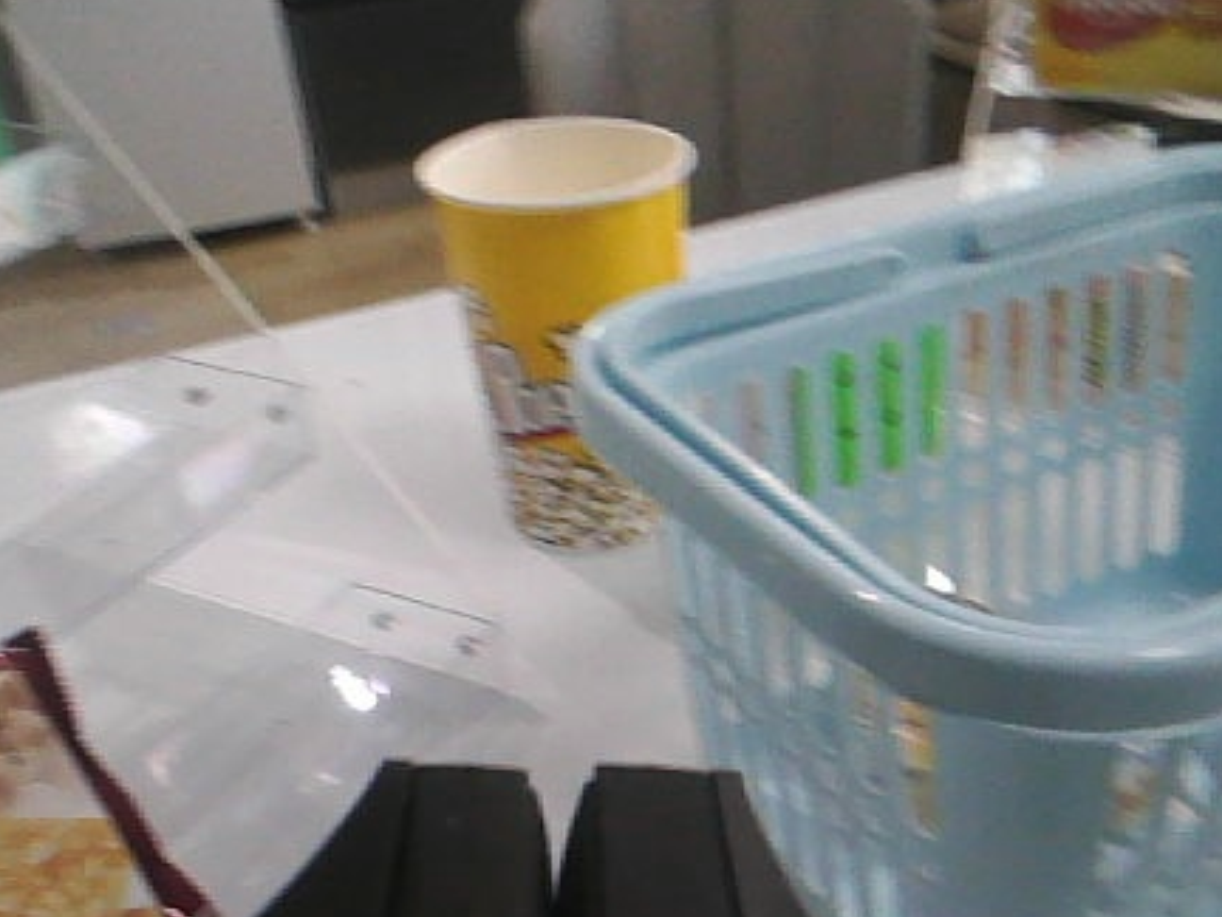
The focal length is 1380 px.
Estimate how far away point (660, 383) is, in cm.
44.3
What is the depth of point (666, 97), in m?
1.714
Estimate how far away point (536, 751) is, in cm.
55.3
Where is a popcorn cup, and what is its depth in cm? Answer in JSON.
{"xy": [564, 210], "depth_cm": 56.6}
